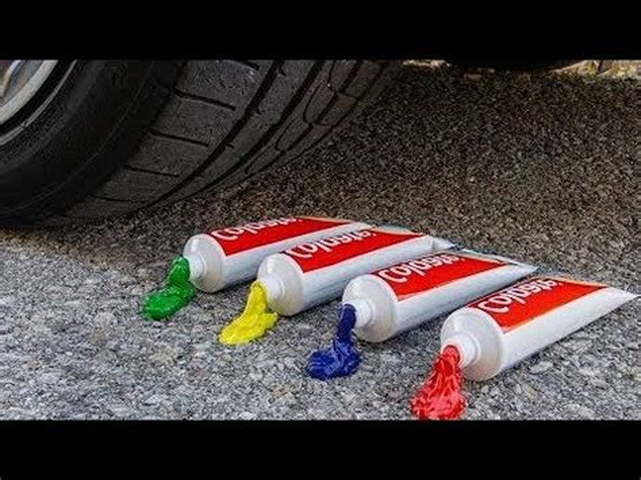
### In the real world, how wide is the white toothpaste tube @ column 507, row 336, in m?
The white toothpaste tube @ column 507, row 336: about 0.042 metres.

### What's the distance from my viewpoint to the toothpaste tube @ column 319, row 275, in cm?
About 100.3 centimetres.

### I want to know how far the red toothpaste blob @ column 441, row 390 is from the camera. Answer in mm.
Roughly 890 millimetres.

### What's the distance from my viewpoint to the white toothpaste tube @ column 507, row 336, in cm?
Looks like 91.5 centimetres.

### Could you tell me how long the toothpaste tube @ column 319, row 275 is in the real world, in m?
0.163 metres or so.

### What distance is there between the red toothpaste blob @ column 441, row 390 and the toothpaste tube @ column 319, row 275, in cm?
About 14.8 centimetres apart.

